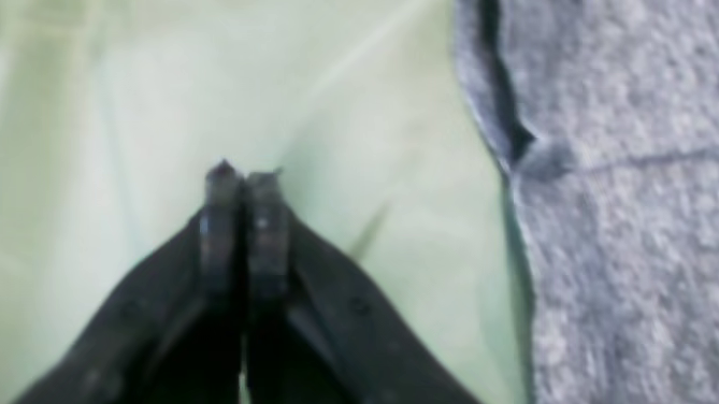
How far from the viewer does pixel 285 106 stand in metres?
0.184

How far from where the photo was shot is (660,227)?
16.1cm

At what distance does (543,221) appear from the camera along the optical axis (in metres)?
0.164

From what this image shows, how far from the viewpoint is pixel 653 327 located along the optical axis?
0.153m

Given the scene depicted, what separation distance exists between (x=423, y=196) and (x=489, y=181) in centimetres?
1.8

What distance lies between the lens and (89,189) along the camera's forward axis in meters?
0.183

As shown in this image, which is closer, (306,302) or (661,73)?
(306,302)

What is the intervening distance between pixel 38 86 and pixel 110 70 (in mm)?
28

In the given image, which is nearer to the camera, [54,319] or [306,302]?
[306,302]

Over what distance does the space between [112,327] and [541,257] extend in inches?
4.61

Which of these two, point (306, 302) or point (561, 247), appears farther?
point (561, 247)

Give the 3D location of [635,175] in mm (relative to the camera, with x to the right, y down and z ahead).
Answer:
(69, -6, 166)

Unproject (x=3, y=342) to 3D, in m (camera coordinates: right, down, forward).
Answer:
(-0.116, 0.045, 0.171)

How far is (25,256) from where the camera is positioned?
0.583 feet

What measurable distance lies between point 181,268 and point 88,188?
115mm

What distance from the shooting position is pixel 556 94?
175mm

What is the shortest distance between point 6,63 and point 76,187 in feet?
0.193

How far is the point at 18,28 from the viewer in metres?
0.204

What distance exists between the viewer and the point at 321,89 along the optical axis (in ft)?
0.604

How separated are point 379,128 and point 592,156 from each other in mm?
56

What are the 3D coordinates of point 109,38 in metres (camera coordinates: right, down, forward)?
(-0.089, -0.059, 0.201)
